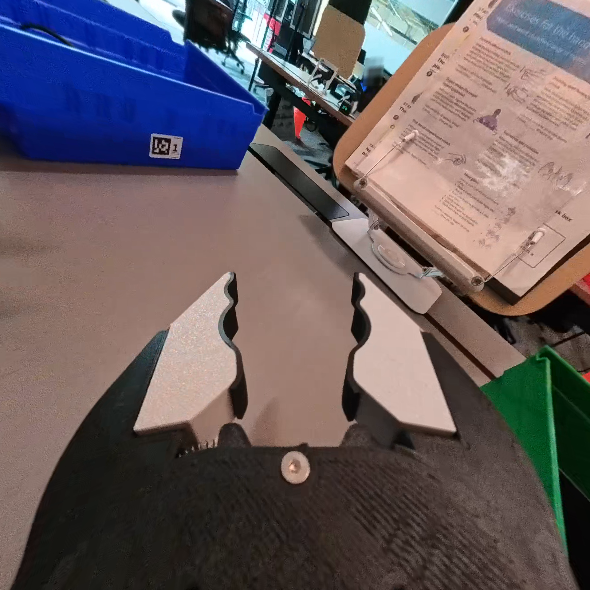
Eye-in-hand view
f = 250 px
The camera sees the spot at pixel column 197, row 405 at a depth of 0.065 m.
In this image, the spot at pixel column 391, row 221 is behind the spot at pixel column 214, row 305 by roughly 0.236 m.
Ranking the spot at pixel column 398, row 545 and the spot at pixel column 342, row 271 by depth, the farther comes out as the spot at pixel column 342, row 271.
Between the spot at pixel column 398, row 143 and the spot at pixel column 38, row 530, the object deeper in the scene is the spot at pixel column 398, row 143.
